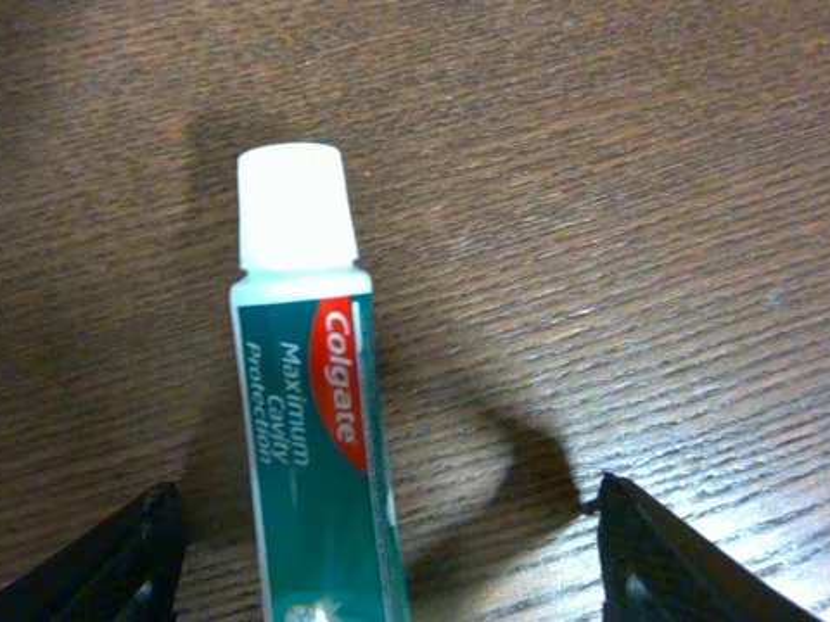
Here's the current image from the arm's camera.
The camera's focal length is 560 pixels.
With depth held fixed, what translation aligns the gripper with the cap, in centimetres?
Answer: left 1.1 centimeters, then up 4.9 centimeters
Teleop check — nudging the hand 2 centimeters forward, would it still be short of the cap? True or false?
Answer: false
